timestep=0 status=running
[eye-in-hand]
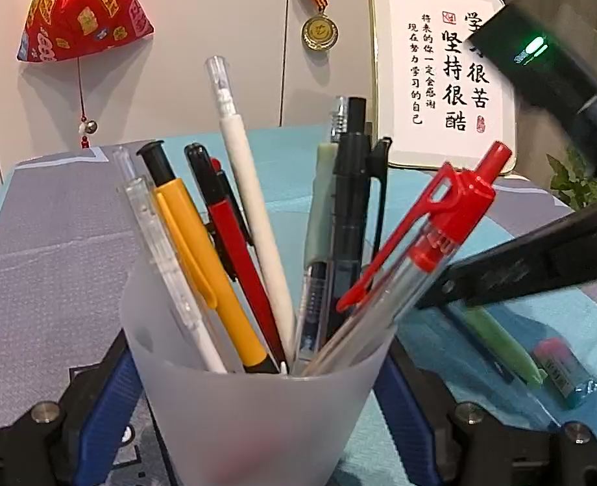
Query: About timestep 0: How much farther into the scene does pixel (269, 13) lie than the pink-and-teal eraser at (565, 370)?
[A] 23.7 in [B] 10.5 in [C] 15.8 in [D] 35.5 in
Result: [C]
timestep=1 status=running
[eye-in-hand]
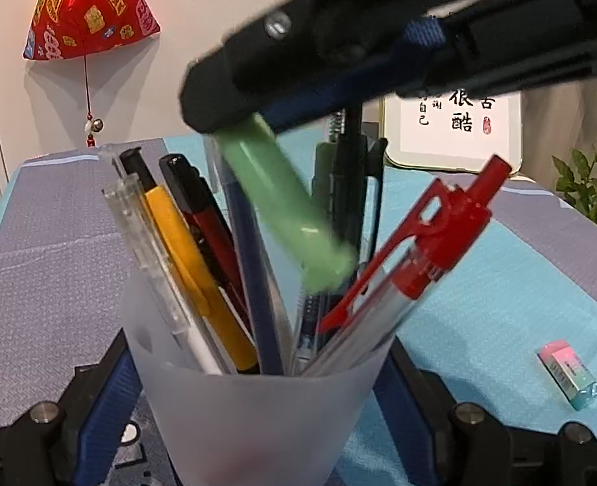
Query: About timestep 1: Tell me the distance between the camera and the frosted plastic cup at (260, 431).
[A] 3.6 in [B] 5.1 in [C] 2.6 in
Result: [A]
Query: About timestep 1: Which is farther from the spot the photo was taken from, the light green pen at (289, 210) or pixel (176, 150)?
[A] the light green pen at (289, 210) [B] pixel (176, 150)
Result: [B]
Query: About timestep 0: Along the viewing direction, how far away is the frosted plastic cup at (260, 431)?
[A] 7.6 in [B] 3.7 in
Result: [B]
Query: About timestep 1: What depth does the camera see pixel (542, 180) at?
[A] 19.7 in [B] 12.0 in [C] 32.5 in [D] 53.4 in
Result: [C]
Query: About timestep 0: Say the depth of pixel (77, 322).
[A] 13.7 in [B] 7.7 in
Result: [B]
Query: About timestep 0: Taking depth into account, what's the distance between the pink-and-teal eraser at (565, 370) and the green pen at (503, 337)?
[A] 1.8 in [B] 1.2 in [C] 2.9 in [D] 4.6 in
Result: [A]
